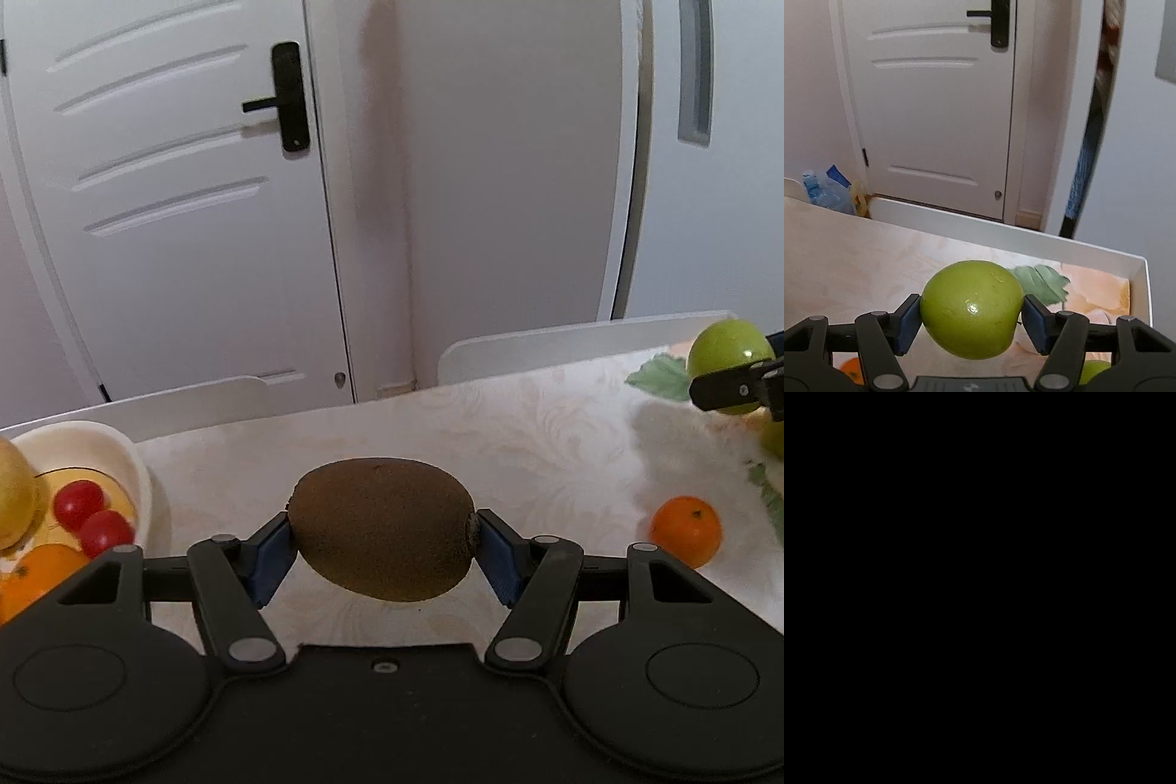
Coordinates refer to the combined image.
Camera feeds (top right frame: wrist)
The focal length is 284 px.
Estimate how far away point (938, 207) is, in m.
1.489
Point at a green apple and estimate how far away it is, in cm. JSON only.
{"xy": [972, 309], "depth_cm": 11.6}
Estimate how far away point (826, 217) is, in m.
0.302
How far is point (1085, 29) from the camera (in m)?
0.171
